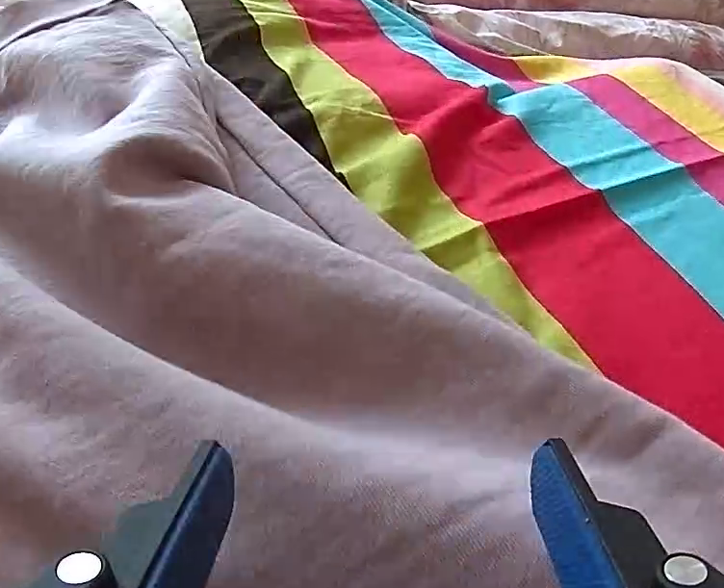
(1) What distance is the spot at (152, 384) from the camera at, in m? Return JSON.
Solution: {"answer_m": 0.161}
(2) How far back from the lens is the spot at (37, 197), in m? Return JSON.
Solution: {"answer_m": 0.227}
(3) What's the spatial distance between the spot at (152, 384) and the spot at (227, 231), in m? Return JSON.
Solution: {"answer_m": 0.060}
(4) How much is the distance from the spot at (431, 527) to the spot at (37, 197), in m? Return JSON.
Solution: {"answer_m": 0.206}
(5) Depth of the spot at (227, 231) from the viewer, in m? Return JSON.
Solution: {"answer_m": 0.197}
